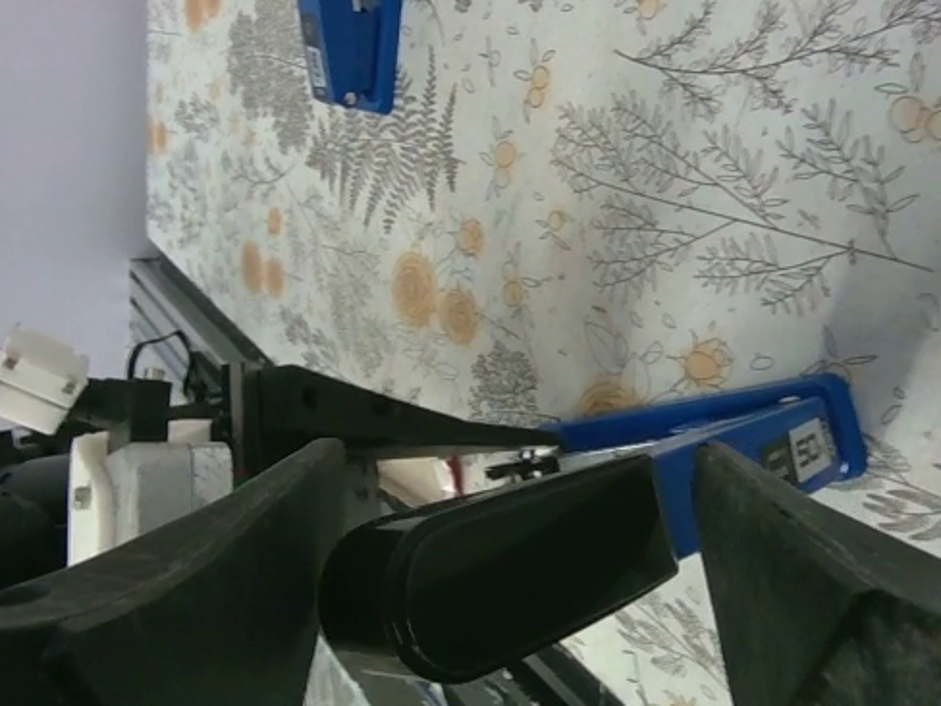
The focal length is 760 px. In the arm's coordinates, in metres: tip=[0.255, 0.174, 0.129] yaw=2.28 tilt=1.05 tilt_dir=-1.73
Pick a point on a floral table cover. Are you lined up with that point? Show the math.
Floral table cover: pixel (718, 137)
Spot straight below the gripper: (816, 382)
Gap right in the picture ≈ -0.042 m
Gap up in the picture ≈ 0.076 m
Picture right, in the arm's axes = (cos(yaw), sin(yaw)) = (cos(2.28), sin(2.28)) = (-0.651, 0.759)
Picture up, in the arm's axes = (-sin(yaw), cos(yaw)) = (-0.759, -0.651)
Move = gap right · picture right + gap up · picture up = -0.042 · (-0.651, 0.759) + 0.076 · (-0.759, -0.651) = (-0.030, -0.081) m
New position = tip + move = (0.255, 0.174) + (-0.030, -0.081) = (0.225, 0.093) m
Distance to move = √((-0.030)² + (-0.081)²) = 0.086 m
Lined up (within 0.02 m)? 0.086 ≥ 0.02, so no
